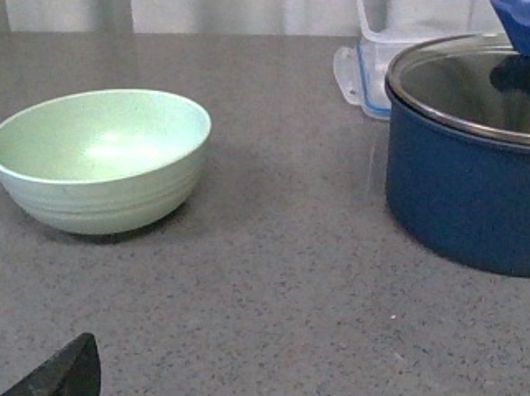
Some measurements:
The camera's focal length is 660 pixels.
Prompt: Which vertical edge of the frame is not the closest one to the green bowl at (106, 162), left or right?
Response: Right.

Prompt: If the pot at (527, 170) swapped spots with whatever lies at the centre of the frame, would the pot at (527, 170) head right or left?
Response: Left.

